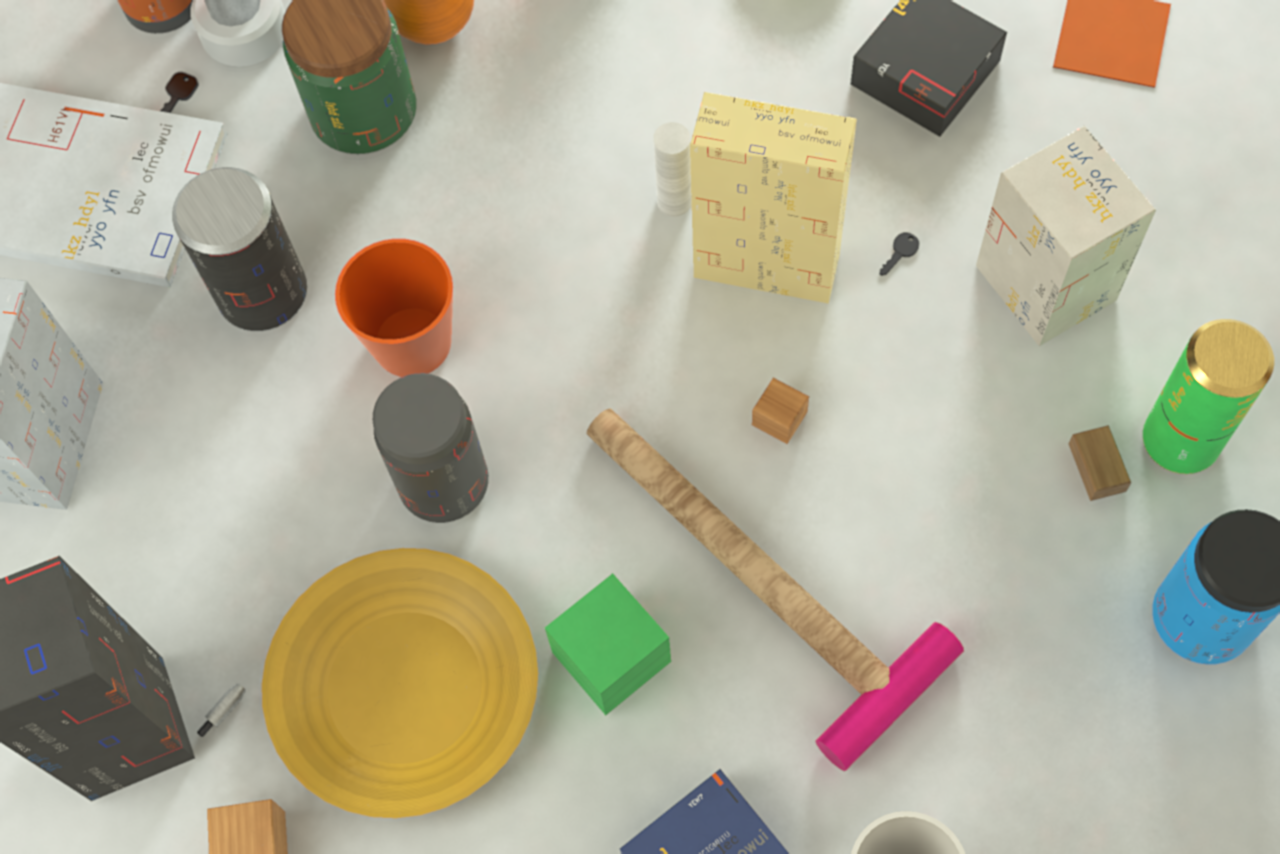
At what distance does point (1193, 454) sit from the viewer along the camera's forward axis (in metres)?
1.179

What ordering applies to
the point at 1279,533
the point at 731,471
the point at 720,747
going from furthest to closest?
the point at 731,471
the point at 720,747
the point at 1279,533

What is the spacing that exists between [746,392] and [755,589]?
5.93 inches

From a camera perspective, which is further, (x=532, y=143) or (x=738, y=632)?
(x=532, y=143)

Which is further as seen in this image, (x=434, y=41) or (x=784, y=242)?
(x=434, y=41)

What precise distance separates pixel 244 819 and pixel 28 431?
0.287 meters

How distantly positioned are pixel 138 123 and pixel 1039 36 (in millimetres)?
678

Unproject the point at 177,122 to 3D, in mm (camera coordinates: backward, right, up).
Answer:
(-1342, -344, 227)

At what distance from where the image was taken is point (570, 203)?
1317 millimetres

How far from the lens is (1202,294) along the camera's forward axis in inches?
49.89

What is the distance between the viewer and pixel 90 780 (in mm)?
1120

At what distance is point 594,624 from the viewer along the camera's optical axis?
1.131 m

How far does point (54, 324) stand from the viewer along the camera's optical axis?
3.876 feet

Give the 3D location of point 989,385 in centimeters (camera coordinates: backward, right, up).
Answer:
(-124.6, 24.1, 2.9)

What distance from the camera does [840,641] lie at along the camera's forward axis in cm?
115.2

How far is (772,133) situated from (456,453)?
28.2 centimetres

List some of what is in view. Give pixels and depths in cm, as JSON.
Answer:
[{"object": "block", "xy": [780, 410], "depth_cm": 121.4}, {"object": "can", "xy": [1207, 395], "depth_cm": 110.3}]

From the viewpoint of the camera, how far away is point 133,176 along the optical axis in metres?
1.325
